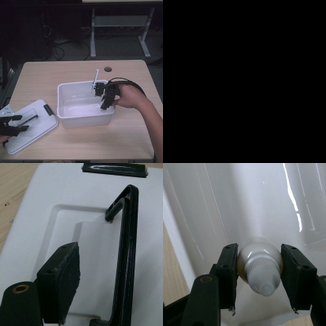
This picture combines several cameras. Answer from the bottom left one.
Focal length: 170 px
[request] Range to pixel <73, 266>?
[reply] Depth: 0.089 m.
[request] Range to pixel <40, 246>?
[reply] Depth: 0.161 m.
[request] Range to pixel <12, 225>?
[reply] Depth: 0.175 m.
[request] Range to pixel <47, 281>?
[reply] Depth: 0.070 m.
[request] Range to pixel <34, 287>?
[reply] Depth: 0.070 m.
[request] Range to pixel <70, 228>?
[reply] Depth: 0.167 m.
